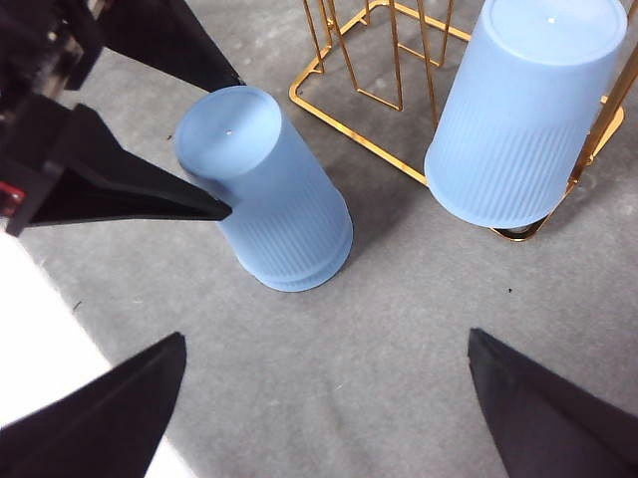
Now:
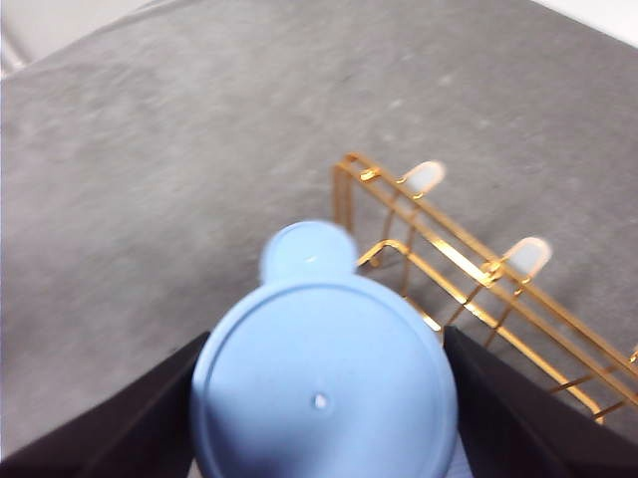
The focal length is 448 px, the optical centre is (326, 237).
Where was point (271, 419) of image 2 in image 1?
out of view
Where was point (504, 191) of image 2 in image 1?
out of view
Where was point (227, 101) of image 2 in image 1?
out of view
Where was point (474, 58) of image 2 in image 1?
out of view
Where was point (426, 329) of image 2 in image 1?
moved
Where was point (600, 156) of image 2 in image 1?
out of view
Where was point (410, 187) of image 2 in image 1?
out of view
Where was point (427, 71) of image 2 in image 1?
out of view
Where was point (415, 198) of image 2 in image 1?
out of view
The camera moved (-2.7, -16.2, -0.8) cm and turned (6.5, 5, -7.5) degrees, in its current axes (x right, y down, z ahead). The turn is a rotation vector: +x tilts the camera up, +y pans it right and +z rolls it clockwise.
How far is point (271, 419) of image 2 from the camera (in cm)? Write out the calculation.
Same point in image 1: out of view, so can't triangulate
Depth by eye ≈ 9.4 cm
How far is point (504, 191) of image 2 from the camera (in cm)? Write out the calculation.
Same point in image 1: out of view, so can't triangulate
Depth by eye ≈ 45.6 cm
